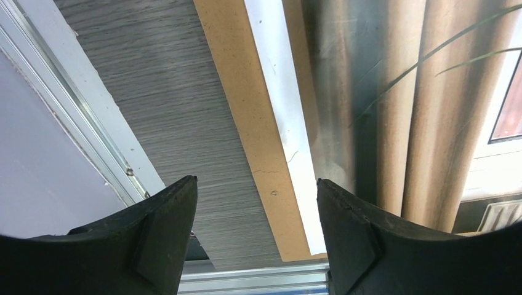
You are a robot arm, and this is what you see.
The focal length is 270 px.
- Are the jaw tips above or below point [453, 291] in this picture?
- Above.
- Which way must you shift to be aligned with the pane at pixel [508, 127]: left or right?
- Right.
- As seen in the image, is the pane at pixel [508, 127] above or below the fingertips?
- Above.
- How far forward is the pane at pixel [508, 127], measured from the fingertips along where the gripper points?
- 3.4 centimetres.
